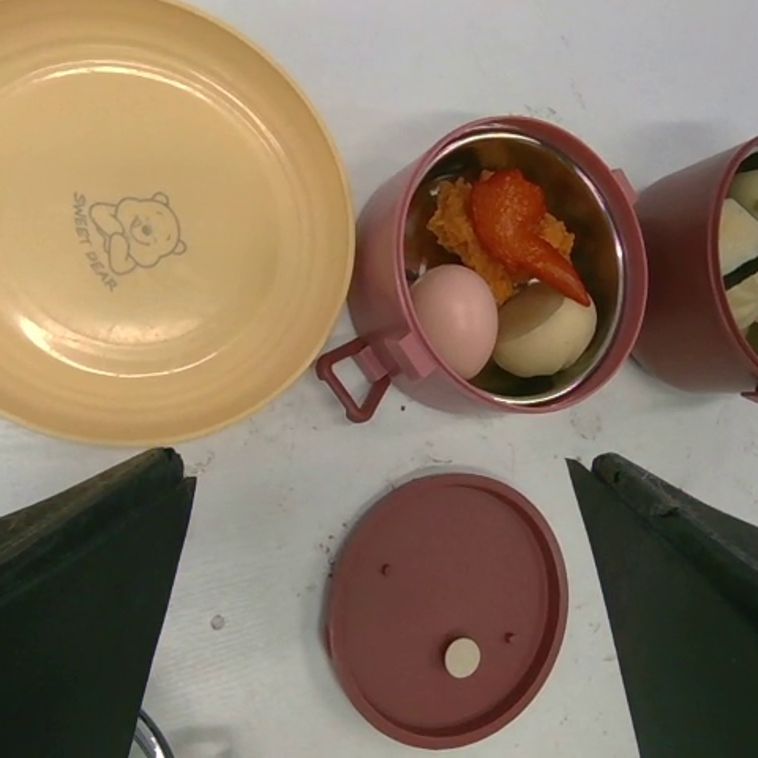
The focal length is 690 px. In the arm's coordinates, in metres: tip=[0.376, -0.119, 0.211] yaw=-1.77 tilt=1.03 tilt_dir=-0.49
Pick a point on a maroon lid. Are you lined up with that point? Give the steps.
Maroon lid: pixel (447, 569)
Going straight down, the gripper lands at: (222, 449)
Gap right in the picture ~ 0.122 m
Gap up in the picture ~ -0.065 m
Picture right, in the arm's axes = (cos(yaw), sin(yaw)) = (cos(-1.77), sin(-1.77)) = (-0.198, -0.980)
Picture up, in the arm's axes = (-sin(yaw), cos(yaw)) = (0.980, -0.198)
Move = gap right * picture right + gap up * picture up = 0.122 * (-0.198, -0.980) + (-0.065) * (0.980, -0.198) = (-0.088, -0.107) m
Goal = tip + move = (0.376, -0.119) + (-0.088, -0.107) = (0.288, -0.226) m
Distance to move = sqrt((-0.088)**2 + (-0.107)**2) = 0.139 m
Lined up (within 0.02 m)? 0.139 >= 0.02, so no
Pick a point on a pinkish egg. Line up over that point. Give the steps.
Pinkish egg: pixel (452, 292)
Going straight down, the gripper lands at: (222, 449)
Gap right in the picture ~ 0.100 m
Gap up in the picture ~ 0.078 m
Picture right, in the arm's axes = (cos(yaw), sin(yaw)) = (cos(-1.77), sin(-1.77)) = (-0.198, -0.980)
Picture up, in the arm's axes = (-sin(yaw), cos(yaw)) = (0.980, -0.198)
Move = gap right * picture right + gap up * picture up = 0.100 * (-0.198, -0.980) + 0.078 * (0.980, -0.198) = (0.057, -0.113) m
Goal = tip + move = (0.376, -0.119) + (0.057, -0.113) = (0.433, -0.232) m
Distance to move = sqrt(0.057**2 + (-0.113)**2) = 0.127 m
Already lined up (within 0.02 m)? 0.127 >= 0.02, so no
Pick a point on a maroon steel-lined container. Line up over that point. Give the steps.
Maroon steel-lined container: pixel (493, 142)
Going straight down, the gripper lands at: (222, 449)
Gap right in the picture ~ 0.119 m
Gap up in the picture ~ 0.155 m
Picture right, in the arm's axes = (cos(yaw), sin(yaw)) = (cos(-1.77), sin(-1.77)) = (-0.198, -0.980)
Picture up, in the arm's axes = (-sin(yaw), cos(yaw)) = (0.980, -0.198)
Move = gap right * picture right + gap up * picture up = 0.119 * (-0.198, -0.980) + 0.155 * (0.980, -0.198) = (0.128, -0.147) m
Goal = tip + move = (0.376, -0.119) + (0.128, -0.147) = (0.504, -0.266) m
Distance to move = sqrt(0.128**2 + (-0.147)**2) = 0.195 m
Already lined up (within 0.02 m)? 0.195 >= 0.02, so no
